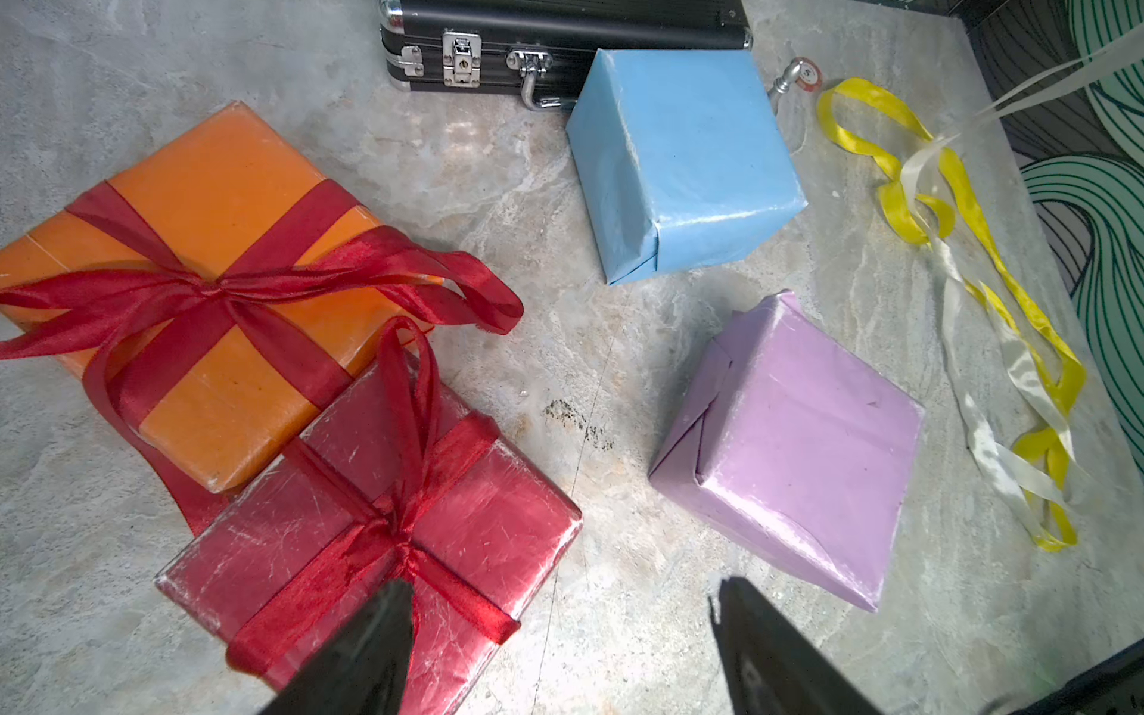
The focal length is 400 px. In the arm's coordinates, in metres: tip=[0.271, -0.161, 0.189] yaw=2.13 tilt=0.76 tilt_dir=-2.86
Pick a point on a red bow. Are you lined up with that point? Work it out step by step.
Red bow: pixel (397, 538)
Where the gripper would land if it went straight down: (510, 533)
Offset right in the picture ≈ -0.050 m
Offset up in the picture ≈ 0.001 m
Picture right, in the arm's axes = (cos(yaw), sin(yaw)) = (cos(2.13), sin(2.13)) = (-0.531, 0.848)
Picture up, in the arm's axes = (-sin(yaw), cos(yaw)) = (-0.848, -0.531)
Move = offset right * picture right + offset up * picture up = -0.050 * (-0.531, 0.848) + 0.001 * (-0.848, -0.531) = (0.026, -0.043) m
New position = tip + move = (0.271, -0.161) + (0.026, -0.043) = (0.297, -0.204) m
Length of the move = sqrt(0.026^2 + (-0.043)^2) = 0.050 m
Lined up (within 0.02 m)? 0.050 >= 0.02, so no
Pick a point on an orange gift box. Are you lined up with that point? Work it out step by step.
Orange gift box: pixel (204, 185)
Where the gripper would land if it went straight down: (510, 533)
Offset right in the picture ≈ -0.151 m
Offset up in the picture ≈ 0.154 m
Picture right, in the arm's axes = (cos(yaw), sin(yaw)) = (cos(2.13), sin(2.13)) = (-0.531, 0.848)
Picture up, in the arm's axes = (-sin(yaw), cos(yaw)) = (-0.848, -0.531)
Move = offset right * picture right + offset up * picture up = -0.151 * (-0.531, 0.848) + 0.154 * (-0.848, -0.531) = (-0.050, -0.210) m
New position = tip + move = (0.271, -0.161) + (-0.050, -0.210) = (0.221, -0.371) m
Length of the move = sqrt((-0.050)^2 + (-0.210)^2) = 0.216 m
Lined up (within 0.02 m)? 0.216 >= 0.02, so no
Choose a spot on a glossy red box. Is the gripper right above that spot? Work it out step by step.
Glossy red box: pixel (483, 526)
Where the gripper would land if it went straight down: (510, 533)
Offset right in the picture ≈ -0.013 m
Offset up in the picture ≈ 0.004 m
Picture right, in the arm's axes = (cos(yaw), sin(yaw)) = (cos(2.13), sin(2.13)) = (-0.531, 0.848)
Picture up, in the arm's axes = (-sin(yaw), cos(yaw)) = (-0.848, -0.531)
Move = offset right * picture right + offset up * picture up = -0.013 * (-0.531, 0.848) + 0.004 * (-0.848, -0.531) = (0.004, -0.013) m
New position = tip + move = (0.271, -0.161) + (0.004, -0.013) = (0.275, -0.174) m
Length of the move = sqrt(0.004^2 + (-0.013)^2) = 0.014 m
Lined up (within 0.02 m)? 0.014 < 0.02, so yes
